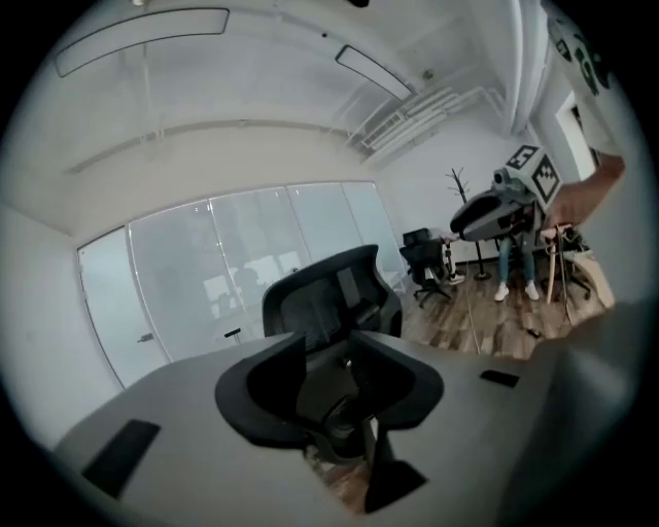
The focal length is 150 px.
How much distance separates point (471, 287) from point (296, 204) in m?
2.951

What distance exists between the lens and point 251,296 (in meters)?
1.754

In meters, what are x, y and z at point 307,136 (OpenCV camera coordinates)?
(-0.415, -2.364, 2.456)

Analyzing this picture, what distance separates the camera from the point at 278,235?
2.023 metres

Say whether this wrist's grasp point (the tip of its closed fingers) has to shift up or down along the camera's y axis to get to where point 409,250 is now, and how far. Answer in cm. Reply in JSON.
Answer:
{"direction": "up", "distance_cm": 18.6}

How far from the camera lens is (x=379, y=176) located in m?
3.381

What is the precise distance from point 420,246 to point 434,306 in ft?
3.100

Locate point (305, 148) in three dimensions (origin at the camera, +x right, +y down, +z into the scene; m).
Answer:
(-0.430, -2.014, 2.404)

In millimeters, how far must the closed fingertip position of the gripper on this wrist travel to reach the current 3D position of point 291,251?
2068

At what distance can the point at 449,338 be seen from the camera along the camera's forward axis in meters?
1.273

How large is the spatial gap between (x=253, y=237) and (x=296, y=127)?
225.2 cm

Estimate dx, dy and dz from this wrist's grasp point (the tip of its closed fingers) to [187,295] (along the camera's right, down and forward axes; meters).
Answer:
(-1.586, 0.337, 1.246)

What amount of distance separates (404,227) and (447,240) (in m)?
1.189

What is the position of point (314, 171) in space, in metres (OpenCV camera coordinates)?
(-0.255, -1.549, 2.450)

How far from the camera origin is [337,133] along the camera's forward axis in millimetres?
2816

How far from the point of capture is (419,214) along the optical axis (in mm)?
2946

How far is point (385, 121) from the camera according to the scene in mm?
2137

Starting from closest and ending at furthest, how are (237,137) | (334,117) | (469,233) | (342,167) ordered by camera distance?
1. (469,233)
2. (237,137)
3. (334,117)
4. (342,167)

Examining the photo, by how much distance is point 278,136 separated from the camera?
2.143 metres

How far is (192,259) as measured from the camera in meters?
1.424

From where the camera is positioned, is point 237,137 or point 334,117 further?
point 334,117

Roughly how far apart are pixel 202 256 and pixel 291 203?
1.391 metres

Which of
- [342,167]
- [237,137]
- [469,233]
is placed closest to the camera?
[469,233]

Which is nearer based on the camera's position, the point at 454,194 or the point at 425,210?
the point at 454,194

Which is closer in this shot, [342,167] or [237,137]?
[237,137]

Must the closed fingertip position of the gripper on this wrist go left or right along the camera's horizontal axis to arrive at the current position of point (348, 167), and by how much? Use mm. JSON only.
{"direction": "right", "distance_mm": 389}

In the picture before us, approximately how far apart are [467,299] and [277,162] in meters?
3.423
